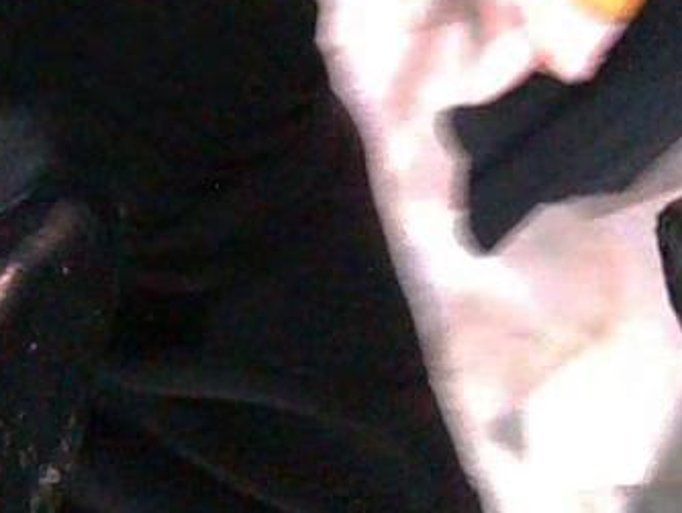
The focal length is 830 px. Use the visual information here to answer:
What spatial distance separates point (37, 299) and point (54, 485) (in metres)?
0.019

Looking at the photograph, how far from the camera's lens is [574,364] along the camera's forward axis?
881 mm

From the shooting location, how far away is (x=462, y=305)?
863 mm

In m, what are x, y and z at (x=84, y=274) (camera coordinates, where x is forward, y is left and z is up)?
(0.085, 0.027, -0.002)

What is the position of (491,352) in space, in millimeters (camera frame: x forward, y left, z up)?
(860, -153, -96)

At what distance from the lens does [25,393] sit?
74mm

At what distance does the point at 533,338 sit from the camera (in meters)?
0.876

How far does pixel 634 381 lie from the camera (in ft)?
2.936

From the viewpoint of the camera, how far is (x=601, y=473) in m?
0.861

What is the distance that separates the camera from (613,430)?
875mm

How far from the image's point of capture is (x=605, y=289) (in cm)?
91.6

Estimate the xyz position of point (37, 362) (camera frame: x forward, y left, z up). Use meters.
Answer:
(0.076, 0.028, -0.010)

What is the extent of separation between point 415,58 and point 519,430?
1.377 ft

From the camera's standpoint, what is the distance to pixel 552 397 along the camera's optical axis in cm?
86.6

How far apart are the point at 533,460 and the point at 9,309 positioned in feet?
2.717
